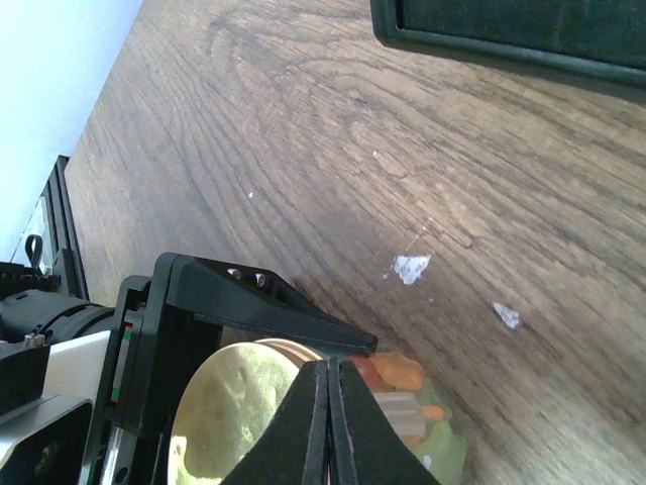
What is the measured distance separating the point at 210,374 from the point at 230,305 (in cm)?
2.8

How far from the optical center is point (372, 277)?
17.6 cm

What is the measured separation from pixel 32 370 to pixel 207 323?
2.68 inches

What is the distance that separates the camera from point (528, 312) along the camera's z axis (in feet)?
0.433

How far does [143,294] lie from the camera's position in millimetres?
160

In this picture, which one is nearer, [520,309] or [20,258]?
[520,309]

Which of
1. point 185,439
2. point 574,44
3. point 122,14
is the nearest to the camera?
point 574,44

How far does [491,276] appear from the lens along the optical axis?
0.143m

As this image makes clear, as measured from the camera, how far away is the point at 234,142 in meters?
0.273

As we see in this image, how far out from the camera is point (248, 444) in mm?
112

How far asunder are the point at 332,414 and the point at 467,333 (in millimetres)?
90

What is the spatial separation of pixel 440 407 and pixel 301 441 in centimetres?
9.4

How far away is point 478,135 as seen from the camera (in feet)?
0.514

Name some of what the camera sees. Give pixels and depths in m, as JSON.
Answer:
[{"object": "lid", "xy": [237, 409], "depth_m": 0.117}]

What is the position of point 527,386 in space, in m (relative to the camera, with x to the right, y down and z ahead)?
(0.068, 0.047, 0.128)

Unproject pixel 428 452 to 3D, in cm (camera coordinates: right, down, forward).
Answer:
(3.4, 6.7, 12.5)

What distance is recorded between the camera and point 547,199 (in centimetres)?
13.5

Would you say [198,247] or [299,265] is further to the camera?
[198,247]
